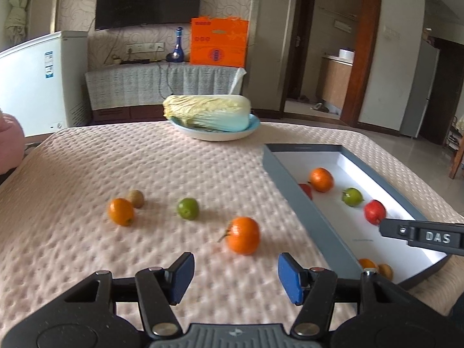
### In a depth image where larger numbers mean farther from the camera, which would have the larger value, the green fruit near (x=188, y=208) or the cabbage near (x=222, y=112)?
the cabbage

### Is it true that the cabbage near (x=222, y=112) is closer to the camera than the green fruit near (x=188, y=208)?
no

